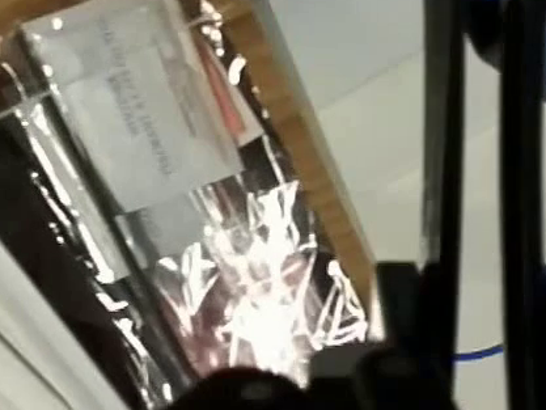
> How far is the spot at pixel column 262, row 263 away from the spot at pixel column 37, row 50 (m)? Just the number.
0.096
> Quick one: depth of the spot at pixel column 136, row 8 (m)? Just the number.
0.276
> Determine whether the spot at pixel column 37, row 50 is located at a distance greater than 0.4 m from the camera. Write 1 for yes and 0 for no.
0
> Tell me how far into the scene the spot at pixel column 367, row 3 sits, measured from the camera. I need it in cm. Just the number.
76.7
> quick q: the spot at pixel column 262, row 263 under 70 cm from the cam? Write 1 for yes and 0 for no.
1
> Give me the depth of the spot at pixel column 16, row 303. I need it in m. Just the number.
0.306
